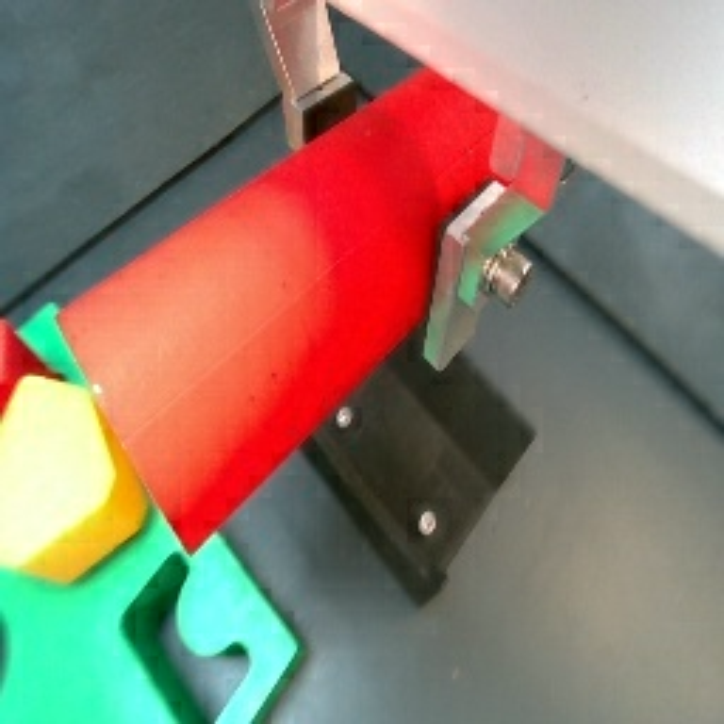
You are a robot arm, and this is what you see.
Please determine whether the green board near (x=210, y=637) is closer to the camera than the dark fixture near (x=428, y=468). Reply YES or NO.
YES

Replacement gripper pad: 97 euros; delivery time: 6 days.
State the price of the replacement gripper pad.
The replacement gripper pad costs 97 euros.

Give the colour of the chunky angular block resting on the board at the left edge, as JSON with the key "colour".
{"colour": "yellow"}

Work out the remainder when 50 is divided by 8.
The remainder when 50 is divided by 8 is 2.

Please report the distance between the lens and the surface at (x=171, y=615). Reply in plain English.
That's 26.2 cm.

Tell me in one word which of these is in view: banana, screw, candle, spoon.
Screw

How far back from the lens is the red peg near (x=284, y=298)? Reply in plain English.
Maybe 10.3 cm.

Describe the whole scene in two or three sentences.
Metal gripper fingers are positioned around a long red piece that extends toward a green board with cut-outs. A yellow block and part of another red piece are at the left edge. A dark mount with two screws sits on the grey surface below.

